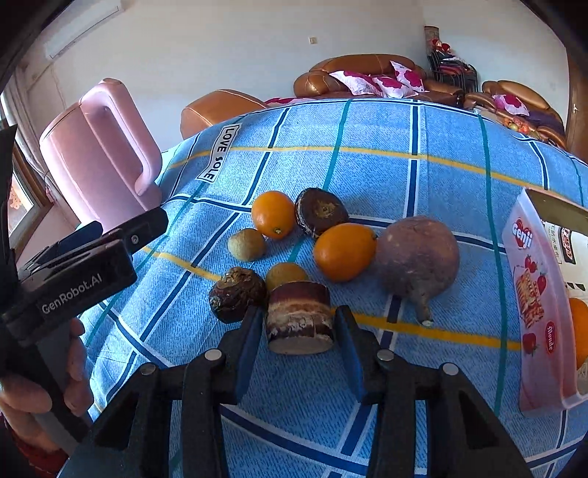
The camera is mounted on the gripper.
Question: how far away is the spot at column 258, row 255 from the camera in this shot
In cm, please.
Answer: It's about 16.4 cm away.

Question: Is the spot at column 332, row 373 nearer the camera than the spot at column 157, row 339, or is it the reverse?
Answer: The spot at column 332, row 373 is in front.

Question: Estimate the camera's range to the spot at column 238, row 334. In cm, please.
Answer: It's 9.0 cm away.

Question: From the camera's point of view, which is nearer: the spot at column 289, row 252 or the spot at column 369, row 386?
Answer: The spot at column 369, row 386, by the look of it.

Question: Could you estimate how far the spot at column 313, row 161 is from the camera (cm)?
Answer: Somewhere near 21.1 cm.

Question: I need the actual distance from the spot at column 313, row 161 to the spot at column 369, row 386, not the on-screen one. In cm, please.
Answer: Best guess: 20.1 cm.

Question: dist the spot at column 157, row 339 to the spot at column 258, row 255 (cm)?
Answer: About 10.2 cm apart.

